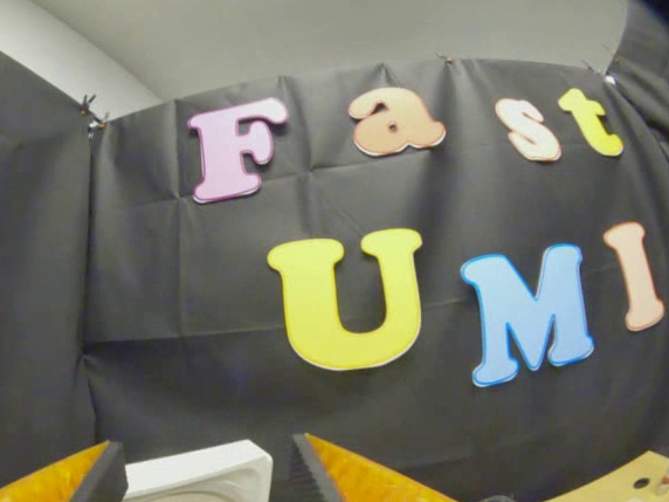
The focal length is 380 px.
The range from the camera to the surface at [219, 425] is 74 cm.
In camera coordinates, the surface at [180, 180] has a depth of 100 cm.
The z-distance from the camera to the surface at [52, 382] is 65 cm.
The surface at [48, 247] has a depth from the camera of 77 cm.
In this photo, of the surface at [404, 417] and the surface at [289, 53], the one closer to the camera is the surface at [404, 417].
